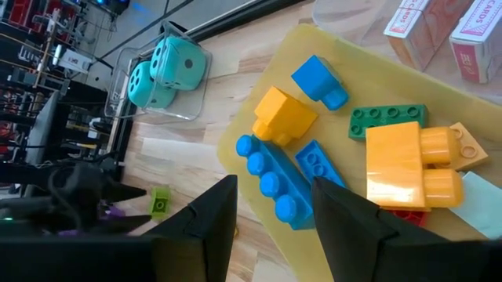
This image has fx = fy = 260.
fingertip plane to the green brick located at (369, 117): 144 mm
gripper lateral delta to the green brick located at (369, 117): 104 mm right
